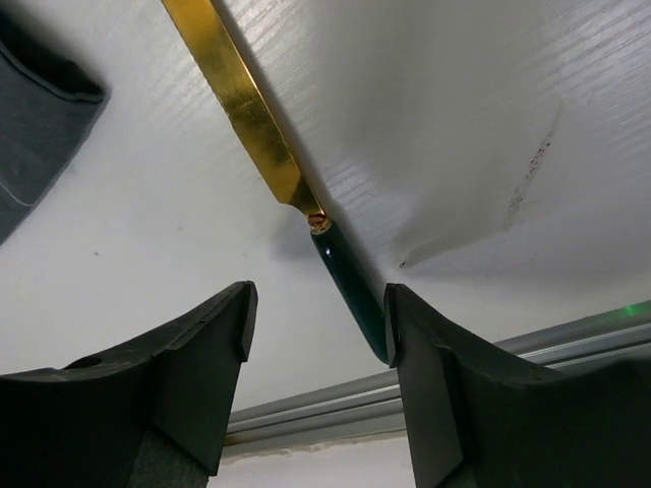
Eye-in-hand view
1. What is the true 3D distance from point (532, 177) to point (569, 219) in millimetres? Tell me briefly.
I'd say 21 mm.
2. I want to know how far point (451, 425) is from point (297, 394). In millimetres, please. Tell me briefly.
Roughly 184 mm in a straight line.
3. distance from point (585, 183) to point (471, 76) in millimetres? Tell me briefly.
Looks like 49 mm.
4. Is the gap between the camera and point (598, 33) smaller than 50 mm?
No.
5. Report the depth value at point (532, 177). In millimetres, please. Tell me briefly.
About 121 mm from the camera.
